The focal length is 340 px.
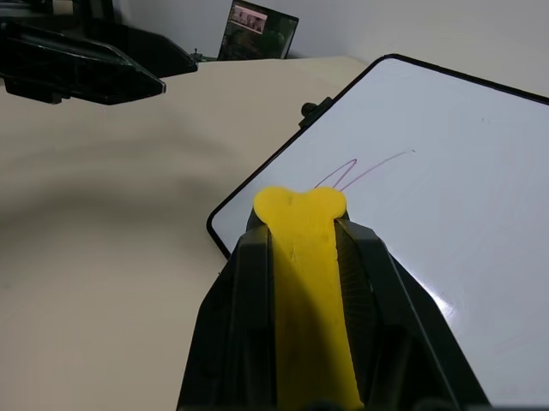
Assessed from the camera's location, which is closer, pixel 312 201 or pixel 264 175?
pixel 312 201

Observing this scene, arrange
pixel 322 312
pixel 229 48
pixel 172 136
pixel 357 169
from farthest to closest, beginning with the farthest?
1. pixel 229 48
2. pixel 172 136
3. pixel 357 169
4. pixel 322 312

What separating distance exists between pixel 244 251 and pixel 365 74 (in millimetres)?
232

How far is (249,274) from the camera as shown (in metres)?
0.069

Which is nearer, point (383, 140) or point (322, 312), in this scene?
point (322, 312)

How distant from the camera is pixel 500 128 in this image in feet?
0.623

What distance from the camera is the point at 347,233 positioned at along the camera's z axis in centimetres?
8.5

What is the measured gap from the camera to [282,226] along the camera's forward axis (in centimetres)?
9.7

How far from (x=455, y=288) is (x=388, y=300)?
12.1cm

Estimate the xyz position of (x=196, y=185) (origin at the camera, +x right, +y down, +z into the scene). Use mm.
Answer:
(-67, -18, 306)

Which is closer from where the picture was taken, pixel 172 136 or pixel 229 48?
pixel 172 136

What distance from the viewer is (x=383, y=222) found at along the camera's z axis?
0.195m

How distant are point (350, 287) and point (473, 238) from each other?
12.3 centimetres

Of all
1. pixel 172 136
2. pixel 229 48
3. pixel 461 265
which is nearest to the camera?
pixel 461 265

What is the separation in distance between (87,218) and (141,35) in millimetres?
141

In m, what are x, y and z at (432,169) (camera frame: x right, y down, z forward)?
(0.095, -0.021, 0.197)

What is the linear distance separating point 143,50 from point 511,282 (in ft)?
0.767

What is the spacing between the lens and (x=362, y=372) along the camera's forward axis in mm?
69

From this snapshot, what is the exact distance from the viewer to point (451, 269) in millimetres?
166

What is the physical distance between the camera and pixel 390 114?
0.231 m

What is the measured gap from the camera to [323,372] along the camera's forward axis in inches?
3.05

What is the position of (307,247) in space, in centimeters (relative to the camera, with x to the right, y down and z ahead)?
(1.0, 1.2, 9.4)

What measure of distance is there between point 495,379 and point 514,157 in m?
0.112
